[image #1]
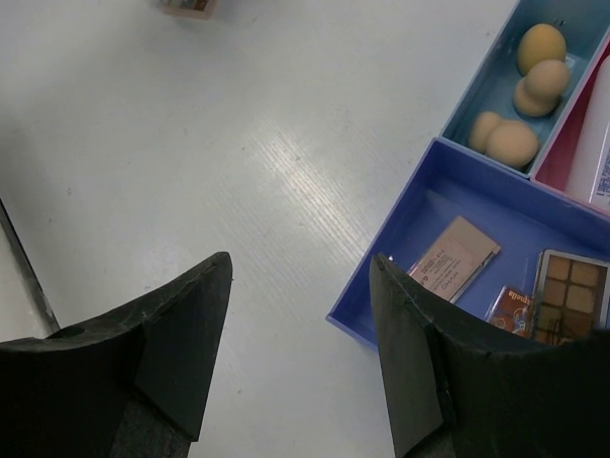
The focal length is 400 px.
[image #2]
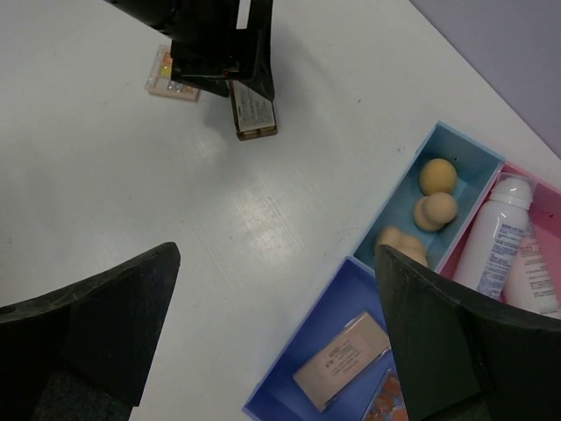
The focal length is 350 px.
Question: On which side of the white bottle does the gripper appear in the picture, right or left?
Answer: left

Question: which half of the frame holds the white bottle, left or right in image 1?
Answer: right

